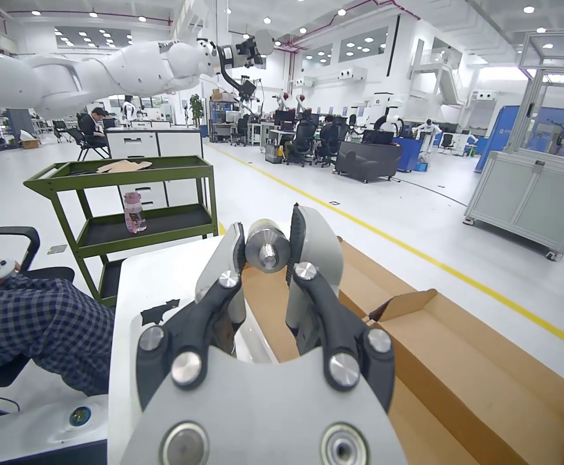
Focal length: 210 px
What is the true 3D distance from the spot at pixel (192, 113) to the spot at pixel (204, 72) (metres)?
6.45
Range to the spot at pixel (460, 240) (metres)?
1.88
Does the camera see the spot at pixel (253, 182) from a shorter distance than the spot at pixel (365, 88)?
Yes
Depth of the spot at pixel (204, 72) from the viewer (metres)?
0.55
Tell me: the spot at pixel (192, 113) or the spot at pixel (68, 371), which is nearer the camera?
spot at pixel (68, 371)
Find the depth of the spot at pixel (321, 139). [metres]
4.48
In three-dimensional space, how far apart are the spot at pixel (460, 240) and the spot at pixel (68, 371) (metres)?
2.71
